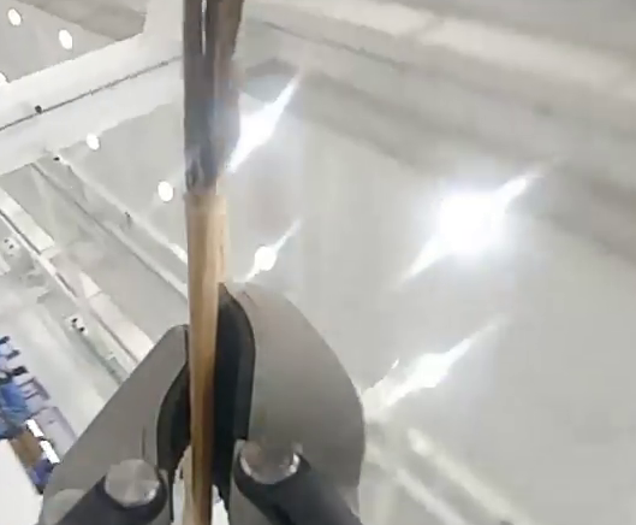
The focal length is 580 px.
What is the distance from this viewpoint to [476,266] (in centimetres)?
368.5

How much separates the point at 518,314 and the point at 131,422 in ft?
12.158

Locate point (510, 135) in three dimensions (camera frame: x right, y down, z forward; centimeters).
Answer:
(105.5, -68.6, 351.5)

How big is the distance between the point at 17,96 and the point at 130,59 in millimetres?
990

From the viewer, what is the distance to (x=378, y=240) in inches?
158.46

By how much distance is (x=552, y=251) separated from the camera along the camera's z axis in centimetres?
345.2

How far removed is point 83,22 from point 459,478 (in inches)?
195.63

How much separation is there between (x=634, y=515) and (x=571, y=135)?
6.994 ft

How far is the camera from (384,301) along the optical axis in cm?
407.6

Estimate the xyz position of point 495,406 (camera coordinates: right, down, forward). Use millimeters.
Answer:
(1111, 882, 3766)

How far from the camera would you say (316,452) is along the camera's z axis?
0.309 feet

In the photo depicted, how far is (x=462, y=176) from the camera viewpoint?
3678 mm

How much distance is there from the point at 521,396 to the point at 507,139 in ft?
4.865

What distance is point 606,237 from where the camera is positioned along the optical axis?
10.870 ft

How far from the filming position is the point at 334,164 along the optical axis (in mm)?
4148

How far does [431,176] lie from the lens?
378.2 centimetres

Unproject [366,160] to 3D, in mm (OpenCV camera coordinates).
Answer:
(344, -663, 4009)

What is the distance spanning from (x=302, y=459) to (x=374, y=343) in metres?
4.151
